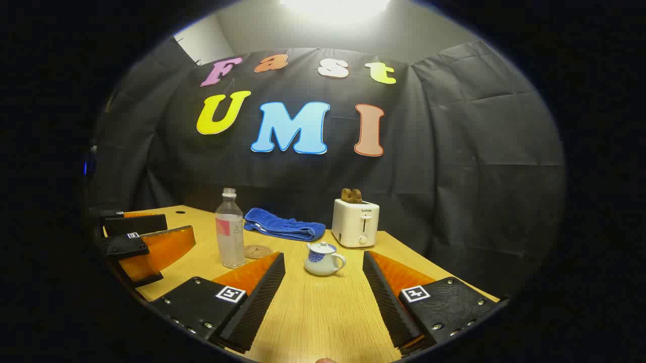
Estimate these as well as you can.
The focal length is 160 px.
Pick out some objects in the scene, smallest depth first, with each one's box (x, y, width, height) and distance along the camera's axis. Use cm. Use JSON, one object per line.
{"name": "clear plastic bottle", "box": [216, 188, 29, 81], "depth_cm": 28.4}
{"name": "white and blue teapot", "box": [304, 242, 42, 34], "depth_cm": 33.5}
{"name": "round wooden coaster", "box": [244, 245, 28, 14], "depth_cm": 37.9}
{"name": "white toaster", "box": [332, 199, 48, 49], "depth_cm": 49.5}
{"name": "colorful letter cutout", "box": [196, 91, 55, 44], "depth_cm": 61.8}
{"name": "blue towel", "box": [244, 208, 82, 33], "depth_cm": 63.7}
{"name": "colorful letter cutout", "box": [251, 102, 79, 52], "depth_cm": 69.6}
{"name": "colorful letter cutout", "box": [317, 58, 32, 20], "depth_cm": 72.1}
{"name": "colorful letter cutout", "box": [354, 104, 31, 53], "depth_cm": 73.5}
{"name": "colorful letter cutout", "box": [365, 63, 31, 21], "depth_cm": 74.5}

